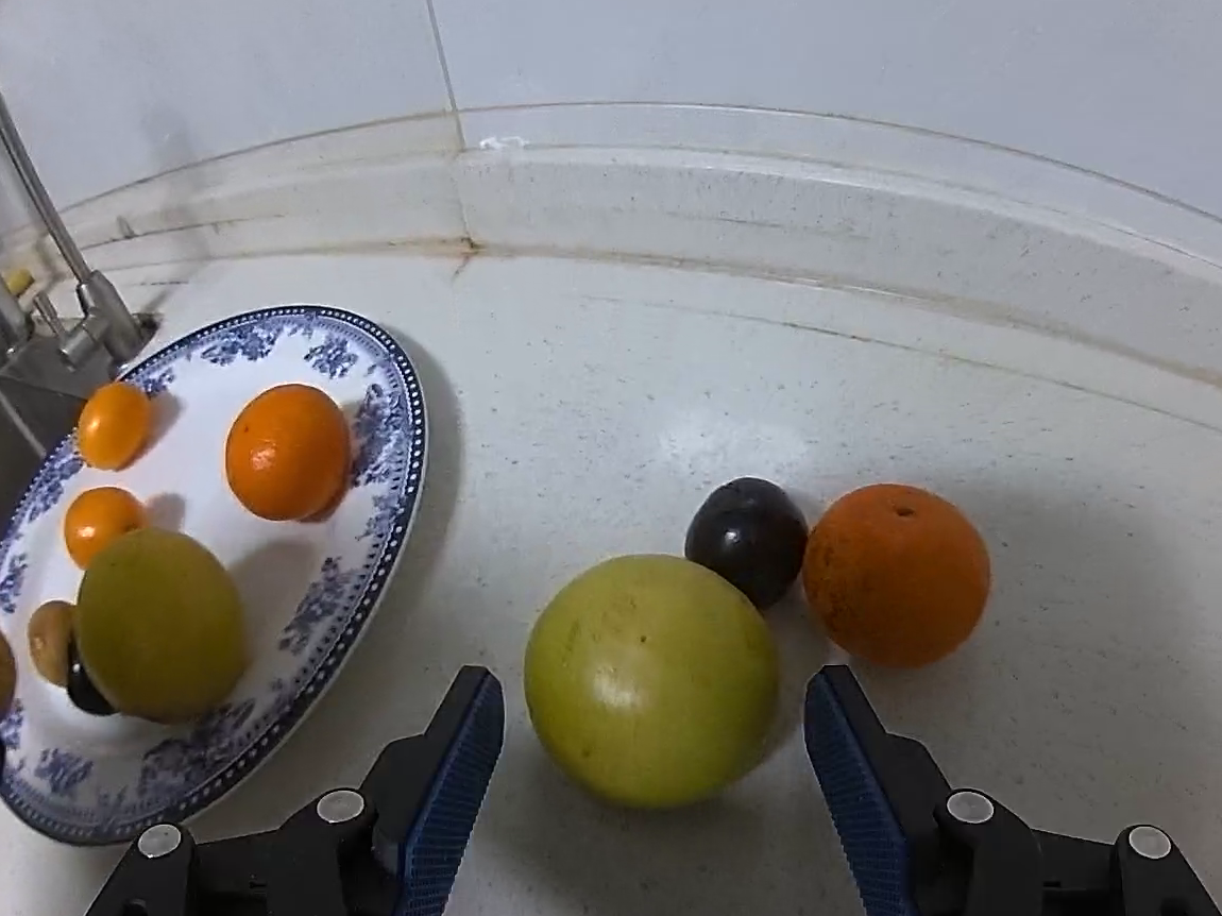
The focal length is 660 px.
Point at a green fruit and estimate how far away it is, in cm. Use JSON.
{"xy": [649, 678], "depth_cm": 10.3}
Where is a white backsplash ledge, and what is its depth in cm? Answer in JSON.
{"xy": [858, 198], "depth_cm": 20.1}
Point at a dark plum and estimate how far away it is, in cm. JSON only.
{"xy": [744, 541], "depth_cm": 14.0}
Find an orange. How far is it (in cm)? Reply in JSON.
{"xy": [897, 572], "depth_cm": 12.2}
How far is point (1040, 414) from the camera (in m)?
0.186
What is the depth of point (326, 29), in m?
0.204
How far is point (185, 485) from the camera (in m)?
0.194
